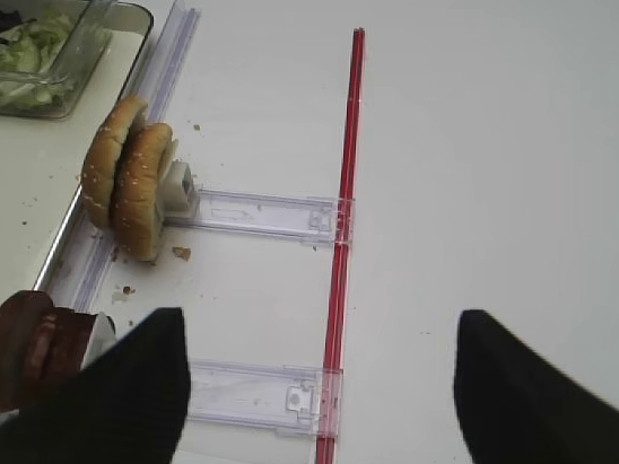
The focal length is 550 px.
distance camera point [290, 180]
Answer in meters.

about 0.425 meters

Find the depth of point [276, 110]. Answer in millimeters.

about 466 millimeters

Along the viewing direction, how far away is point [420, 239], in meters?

about 0.399 meters

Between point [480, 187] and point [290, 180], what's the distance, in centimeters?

about 14.8 centimeters

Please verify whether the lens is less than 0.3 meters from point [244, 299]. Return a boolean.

false

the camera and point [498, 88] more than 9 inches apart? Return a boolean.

true

